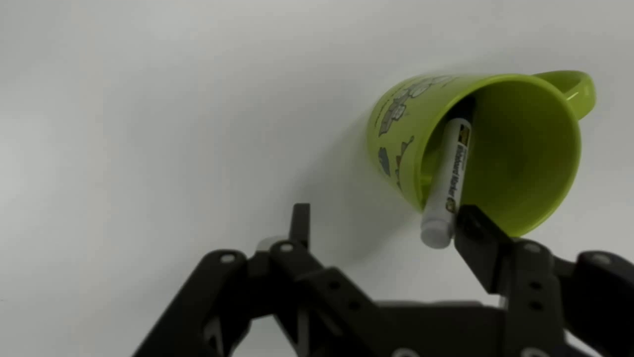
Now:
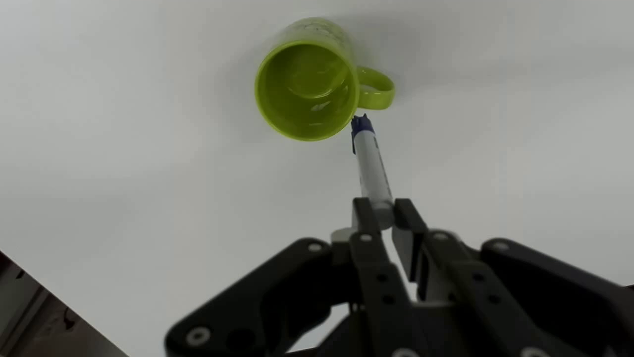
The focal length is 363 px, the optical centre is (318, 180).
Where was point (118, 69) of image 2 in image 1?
[86, 232]
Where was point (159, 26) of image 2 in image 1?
[141, 155]
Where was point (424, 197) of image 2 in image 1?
hidden
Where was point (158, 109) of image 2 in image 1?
[154, 274]
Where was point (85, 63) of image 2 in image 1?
[36, 236]
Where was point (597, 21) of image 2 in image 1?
out of view
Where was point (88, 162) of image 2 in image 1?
out of view
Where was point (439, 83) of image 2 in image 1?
hidden
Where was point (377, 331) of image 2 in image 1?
on the gripper
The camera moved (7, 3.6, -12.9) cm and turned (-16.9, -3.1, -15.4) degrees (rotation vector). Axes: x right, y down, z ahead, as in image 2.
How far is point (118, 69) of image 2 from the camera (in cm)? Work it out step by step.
Same point in image 1: (86, 232)
Lens distortion: small
With the camera's turn undone = (86, 232) rotated by (16.9, 3.1, 15.4) degrees = (116, 65)
Parallax in y = 65 - 69 = -4 px, too small to triangulate
Depth ~ 39.4 cm
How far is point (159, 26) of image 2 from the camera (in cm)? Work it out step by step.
Same point in image 1: (141, 155)
Lens distortion: small
With the camera's turn undone = (141, 155) rotated by (16.9, 3.1, 15.4) degrees = (179, -3)
Parallax in y = -3 - 26 = -29 px
Pixels from centre = -3 - 180 = -183 px
Depth = (focal length * move down - pixels from centre * move ahead) / parallax = (363 * 3.6 - (-183) * (-12.9)) / (-29) = (1306.8 - 2360.7) / (-29) = -1053.9 / (-29) = 36.3 cm
